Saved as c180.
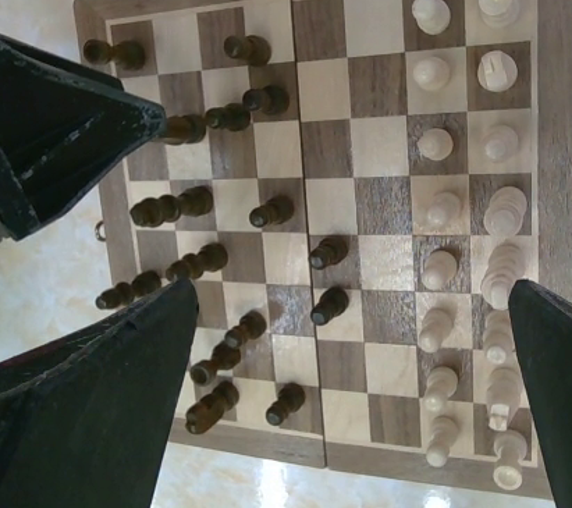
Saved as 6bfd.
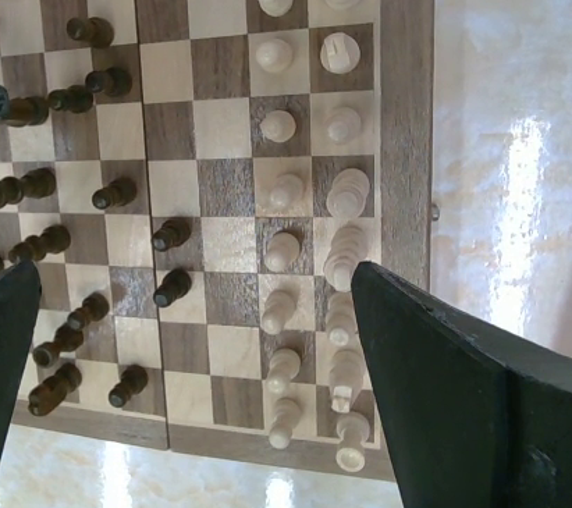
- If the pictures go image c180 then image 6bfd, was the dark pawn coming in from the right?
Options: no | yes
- yes
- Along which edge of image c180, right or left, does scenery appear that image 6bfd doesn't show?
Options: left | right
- left
